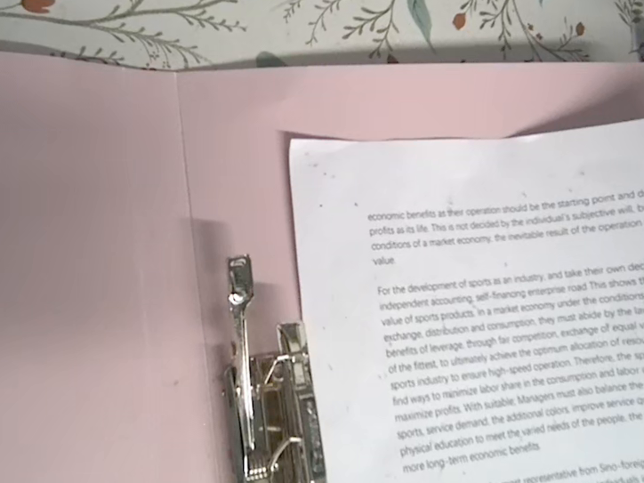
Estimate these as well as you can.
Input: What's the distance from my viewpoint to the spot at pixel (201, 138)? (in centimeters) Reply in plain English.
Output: From where the picture was taken, the spot at pixel (201, 138) is about 22.1 cm away.
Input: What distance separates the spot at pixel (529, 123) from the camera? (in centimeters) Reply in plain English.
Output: From where the picture was taken, the spot at pixel (529, 123) is about 29.3 cm away.
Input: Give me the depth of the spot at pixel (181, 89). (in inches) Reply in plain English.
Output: From the viewpoint of this photo, the spot at pixel (181, 89) is 8.7 in away.
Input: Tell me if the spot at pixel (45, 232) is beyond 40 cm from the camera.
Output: No
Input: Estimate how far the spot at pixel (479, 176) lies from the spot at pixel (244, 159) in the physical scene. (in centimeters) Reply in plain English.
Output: distance from the spot at pixel (244, 159) to the spot at pixel (479, 176) is roughly 11.0 cm
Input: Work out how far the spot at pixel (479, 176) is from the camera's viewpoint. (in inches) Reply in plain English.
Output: From the viewpoint of this photo, the spot at pixel (479, 176) is 10.8 in away.
